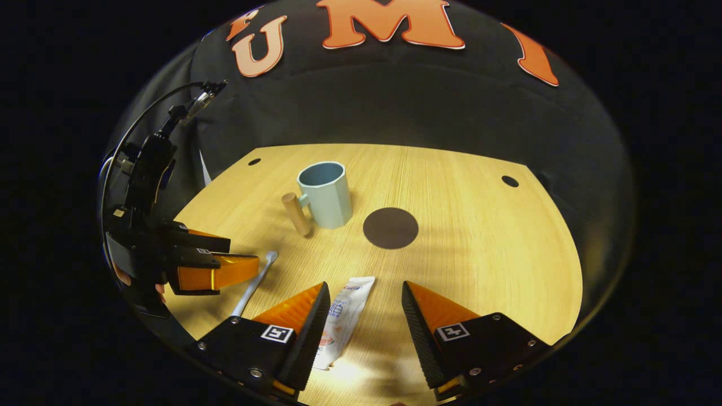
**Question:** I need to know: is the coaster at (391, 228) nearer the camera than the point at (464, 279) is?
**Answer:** no

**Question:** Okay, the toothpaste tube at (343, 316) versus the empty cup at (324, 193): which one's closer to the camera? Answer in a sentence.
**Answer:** For the toothpaste tube at (343, 316) versus the empty cup at (324, 193), closer to the camera is the toothpaste tube.

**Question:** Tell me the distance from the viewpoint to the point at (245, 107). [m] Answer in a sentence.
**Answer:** The estimated depth of the point at (245, 107) from the camera is 0.494m.

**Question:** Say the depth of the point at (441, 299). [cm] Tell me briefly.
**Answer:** The point at (441, 299) sits 10.4cm from the camera.

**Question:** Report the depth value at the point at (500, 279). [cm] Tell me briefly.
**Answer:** The depth of the point at (500, 279) is 20.1cm.

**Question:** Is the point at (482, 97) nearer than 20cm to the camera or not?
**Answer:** no

